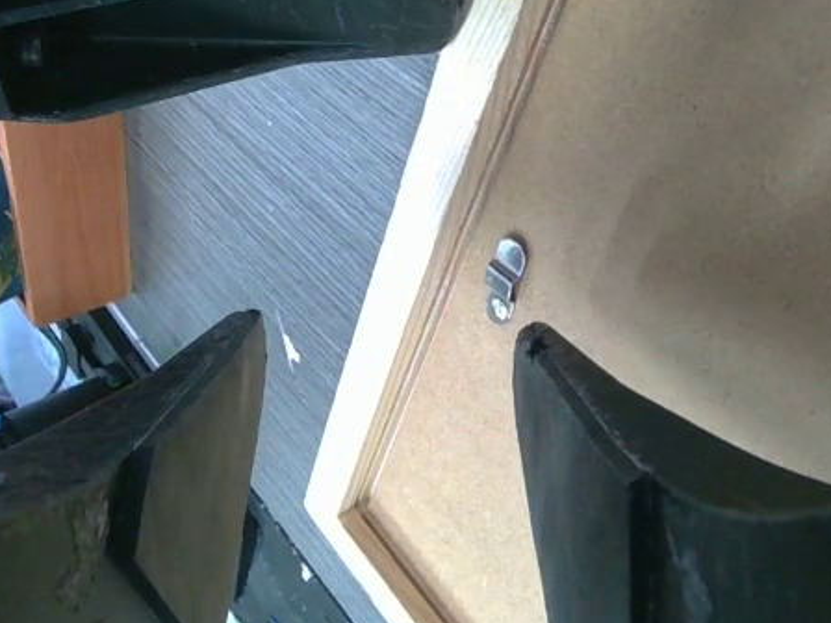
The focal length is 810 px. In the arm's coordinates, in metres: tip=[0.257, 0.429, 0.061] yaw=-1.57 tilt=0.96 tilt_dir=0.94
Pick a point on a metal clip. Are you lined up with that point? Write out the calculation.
Metal clip: pixel (507, 266)
Spot straight below the gripper: (543, 273)
Error right in the image ≈ -0.009 m
Error up in the image ≈ 0.001 m
Image right, in the arm's axes = (cos(yaw), sin(yaw)) = (cos(-1.57), sin(-1.57)) = (0.001, -1.000)
Image up, in the arm's axes = (-sin(yaw), cos(yaw)) = (1.000, 0.001)
Move = error right · image right + error up · image up = -0.009 · (0.001, -1.000) + 0.001 · (1.000, 0.001) = (0.001, 0.009) m
Target = tip + move = (0.257, 0.429) + (0.001, 0.009) = (0.258, 0.438) m
Distance to move = √(0.001² + 0.009²) = 0.009 m
Lined up (within 0.02 m)? 0.009 < 0.02, so yes
